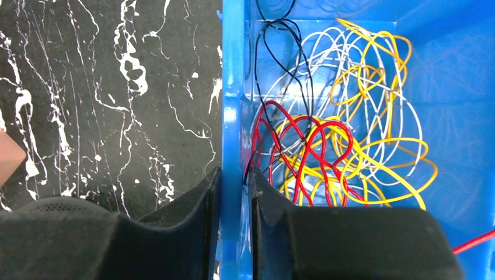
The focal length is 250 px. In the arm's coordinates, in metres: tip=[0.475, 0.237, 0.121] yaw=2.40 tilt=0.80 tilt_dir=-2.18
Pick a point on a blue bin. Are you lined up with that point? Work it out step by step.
Blue bin: at (461, 81)
Where the gripper would land if lowered vertically: (234, 172)
Gap right in the image ≈ 0.138 m
Gap up in the image ≈ 0.055 m
Image right, in the arm's axes = (cos(yaw), sin(yaw)) = (cos(2.40), sin(2.40)) = (-0.737, 0.675)
Image up, in the arm's axes = (-sin(yaw), cos(yaw)) = (-0.675, -0.737)
Move = gap right · image right + gap up · image up = 0.138 · (-0.737, 0.675) + 0.055 · (-0.675, -0.737) = (-0.139, 0.053) m
Target = tip + move = (0.475, 0.237) + (-0.139, 0.053) = (0.336, 0.290) m
Distance to move = √((-0.139)² + 0.053²) = 0.149 m
Lined up (within 0.02 m)? 0.149 ≥ 0.02, so no
